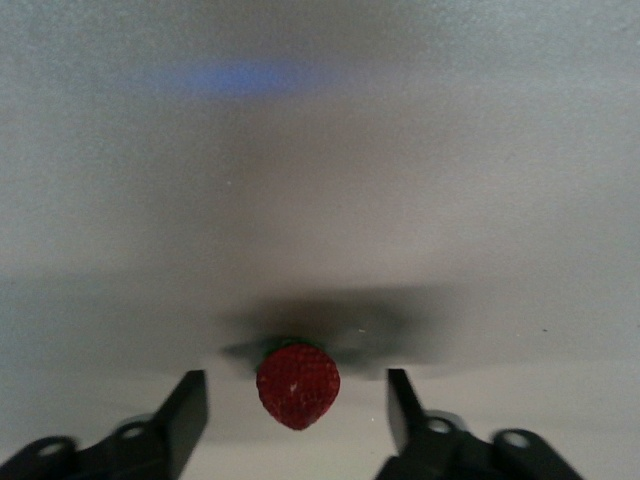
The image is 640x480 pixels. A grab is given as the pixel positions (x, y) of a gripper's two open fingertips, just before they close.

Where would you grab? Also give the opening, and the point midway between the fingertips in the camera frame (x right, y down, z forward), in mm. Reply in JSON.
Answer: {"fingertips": [[202, 361], [395, 376]], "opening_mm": 75, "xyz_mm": [-9, 50, 150]}

